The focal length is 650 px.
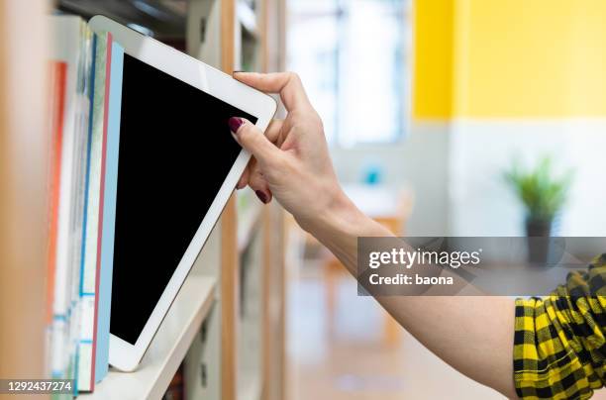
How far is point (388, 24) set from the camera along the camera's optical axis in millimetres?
4980

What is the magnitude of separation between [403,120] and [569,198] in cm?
393

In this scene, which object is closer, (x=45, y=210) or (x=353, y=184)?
(x=45, y=210)

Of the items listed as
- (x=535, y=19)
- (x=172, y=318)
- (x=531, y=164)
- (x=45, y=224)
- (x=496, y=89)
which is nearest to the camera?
(x=45, y=224)

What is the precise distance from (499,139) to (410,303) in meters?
3.48

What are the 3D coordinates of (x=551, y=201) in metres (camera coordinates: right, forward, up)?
(0.51, 1.35, 0.00)

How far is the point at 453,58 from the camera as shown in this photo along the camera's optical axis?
14.2 ft

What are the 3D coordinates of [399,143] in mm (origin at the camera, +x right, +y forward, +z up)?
(712, 4828, 420)

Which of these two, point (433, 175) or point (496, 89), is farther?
point (433, 175)

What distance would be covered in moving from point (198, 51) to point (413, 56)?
4.36 m

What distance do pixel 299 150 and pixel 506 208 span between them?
3.68 m

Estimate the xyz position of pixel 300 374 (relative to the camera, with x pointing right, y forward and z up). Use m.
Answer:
(-0.01, 2.59, -0.69)

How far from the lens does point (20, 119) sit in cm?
24

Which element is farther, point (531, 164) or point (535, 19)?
point (531, 164)

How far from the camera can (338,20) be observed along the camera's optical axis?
4926 millimetres

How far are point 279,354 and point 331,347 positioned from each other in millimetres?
1560

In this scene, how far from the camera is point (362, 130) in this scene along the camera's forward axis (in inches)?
190

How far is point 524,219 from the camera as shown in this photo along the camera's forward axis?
5.32ft

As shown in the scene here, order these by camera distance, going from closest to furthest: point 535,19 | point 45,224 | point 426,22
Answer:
point 45,224, point 535,19, point 426,22

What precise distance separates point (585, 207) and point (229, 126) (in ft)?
1.84

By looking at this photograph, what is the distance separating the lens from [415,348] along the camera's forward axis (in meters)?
2.97

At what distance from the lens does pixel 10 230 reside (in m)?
0.24

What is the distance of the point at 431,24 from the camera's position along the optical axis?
4469 millimetres
